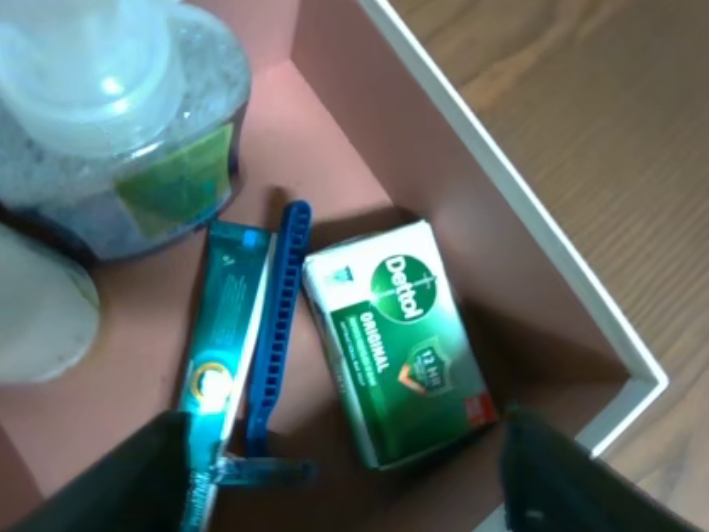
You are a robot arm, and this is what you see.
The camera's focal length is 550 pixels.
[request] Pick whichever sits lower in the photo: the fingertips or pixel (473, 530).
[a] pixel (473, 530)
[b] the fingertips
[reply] [a]
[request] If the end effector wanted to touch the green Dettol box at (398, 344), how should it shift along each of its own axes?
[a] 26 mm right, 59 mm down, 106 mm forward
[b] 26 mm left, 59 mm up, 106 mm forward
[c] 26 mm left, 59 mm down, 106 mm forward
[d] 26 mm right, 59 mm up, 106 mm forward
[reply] [a]
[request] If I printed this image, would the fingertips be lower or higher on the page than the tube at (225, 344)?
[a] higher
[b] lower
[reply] [b]
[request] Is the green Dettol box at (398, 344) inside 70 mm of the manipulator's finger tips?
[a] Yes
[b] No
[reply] [b]
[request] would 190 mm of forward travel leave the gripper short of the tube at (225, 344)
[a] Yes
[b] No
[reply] [b]
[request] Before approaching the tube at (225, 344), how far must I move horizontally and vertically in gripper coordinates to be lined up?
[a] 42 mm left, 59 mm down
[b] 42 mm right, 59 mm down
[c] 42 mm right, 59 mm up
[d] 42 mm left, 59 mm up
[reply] [a]
